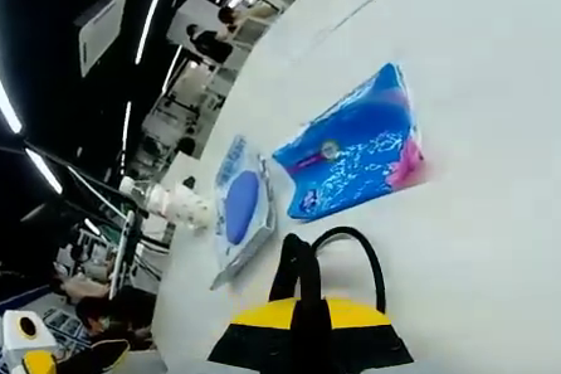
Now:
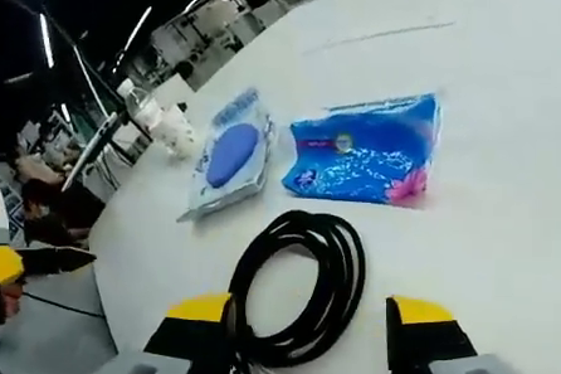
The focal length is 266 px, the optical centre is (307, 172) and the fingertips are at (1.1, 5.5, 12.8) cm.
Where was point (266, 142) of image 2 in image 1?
[265, 182]
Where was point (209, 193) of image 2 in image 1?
[232, 251]
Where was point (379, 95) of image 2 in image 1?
[347, 87]
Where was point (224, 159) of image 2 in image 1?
[237, 213]
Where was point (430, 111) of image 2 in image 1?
[393, 76]
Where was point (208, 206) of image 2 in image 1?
[233, 264]
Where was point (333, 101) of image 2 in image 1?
[311, 114]
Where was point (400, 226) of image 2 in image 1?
[408, 208]
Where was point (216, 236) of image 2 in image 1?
[249, 290]
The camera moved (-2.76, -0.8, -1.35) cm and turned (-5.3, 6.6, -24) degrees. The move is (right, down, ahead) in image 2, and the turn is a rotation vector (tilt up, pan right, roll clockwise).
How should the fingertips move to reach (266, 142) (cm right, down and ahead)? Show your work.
Match in image 1: (265, 182)
Lens distortion: small
Without the rotation = (265, 182) rotated by (5.3, -6.6, 24) degrees = (238, 133)
Parallax in x = 238 - 266 = -28 px
Pixels from centre = 238 - 307 = -69 px
Depth = (focal length * move right - pixels from centre * move ahead) / parallax = (266 * (-2.76) - (-69) * (-1.35)) / (-28) = (-734.16 - 93.15) / (-28) = -827.31 / (-28) = 29.5 cm
Right of the camera = (x - centre x) * depth / focal length = (266 - 307) * 29.5 / 266 = -4.5 cm
Down from the camera = (y - centre y) * depth / focal length = (142 - 172) * 29.5 / 266 = -3.3 cm
From the fingertips = (right, down, depth) - fingertips = (-4.5, -3.3, 29.5) - (1.1, 5.5, 12.8) = (-5.6, -8.8, 16.7) cm
Would the fingertips close on that exact spot? no
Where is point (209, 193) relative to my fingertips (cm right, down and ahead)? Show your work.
Match in image 1: (232, 251)
Lens distortion: small
Without the rotation = (232, 251) rotated by (5.3, -6.6, 24) degrees = (178, 184)
Parallax in x = 178 - 209 = -31 px
Pixels from centre = 178 - 307 = -129 px
Depth = (focal length * move right - pixels from centre * move ahead) / parallax = (266 * (-2.76) - (-129) * (-1.35)) / (-31) = (-734.16 - 174.15) / (-31) = -908.31 / (-31) = 29.3 cm
Right of the camera ≈ -11.3 cm
Down from the camera ≈ 2.4 cm
From the fingertips = (right, down, depth) - fingertips = (-11.3, 2.4, 29.3) - (1.1, 5.5, 12.8) = (-12.4, -3.1, 16.5) cm
Would the fingertips close on that exact spot? no
